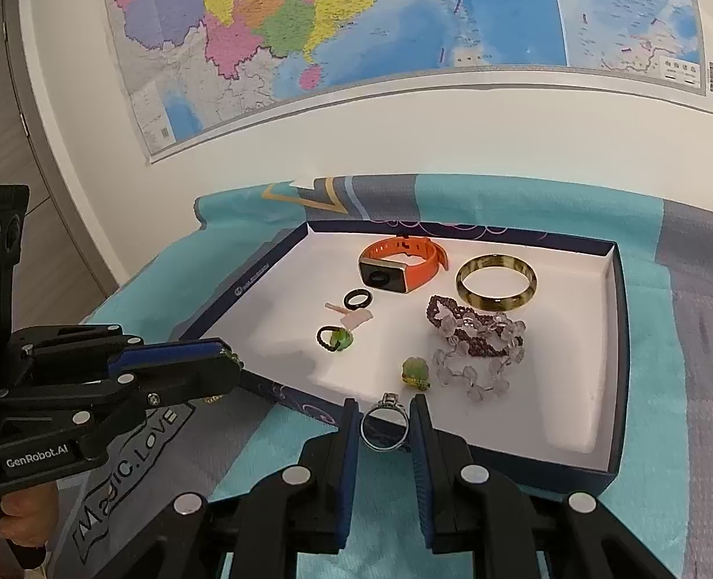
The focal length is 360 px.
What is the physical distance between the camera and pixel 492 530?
0.05 m

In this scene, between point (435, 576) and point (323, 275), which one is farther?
point (323, 275)

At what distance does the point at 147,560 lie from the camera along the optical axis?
4.7cm

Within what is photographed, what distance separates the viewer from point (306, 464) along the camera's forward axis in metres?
0.09

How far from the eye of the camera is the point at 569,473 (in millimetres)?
112

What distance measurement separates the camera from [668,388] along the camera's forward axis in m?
0.14

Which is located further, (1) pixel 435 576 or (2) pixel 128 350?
(2) pixel 128 350

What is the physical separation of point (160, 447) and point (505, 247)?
1.013 feet

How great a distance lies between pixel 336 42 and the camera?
0.32m

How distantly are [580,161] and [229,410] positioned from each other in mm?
363

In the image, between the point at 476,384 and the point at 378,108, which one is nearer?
the point at 476,384

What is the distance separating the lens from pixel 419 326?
242 mm

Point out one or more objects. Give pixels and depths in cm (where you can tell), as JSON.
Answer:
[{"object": "black ring", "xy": [359, 301]}, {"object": "silver ring", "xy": [384, 428]}, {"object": "orange watch", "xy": [400, 263]}, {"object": "map", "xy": [380, 8]}, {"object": "yellow-brown bangle", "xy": [496, 284]}, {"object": "shallow white-lined tray", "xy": [609, 337], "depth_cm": 18.2}]

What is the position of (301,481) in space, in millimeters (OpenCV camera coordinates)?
(-14, 45, 74)

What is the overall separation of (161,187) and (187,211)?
105 mm

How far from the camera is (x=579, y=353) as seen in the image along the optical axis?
18.4 cm

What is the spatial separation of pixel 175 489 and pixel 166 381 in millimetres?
115

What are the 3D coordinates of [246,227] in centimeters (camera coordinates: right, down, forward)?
(-17.0, -9.7, 52.4)
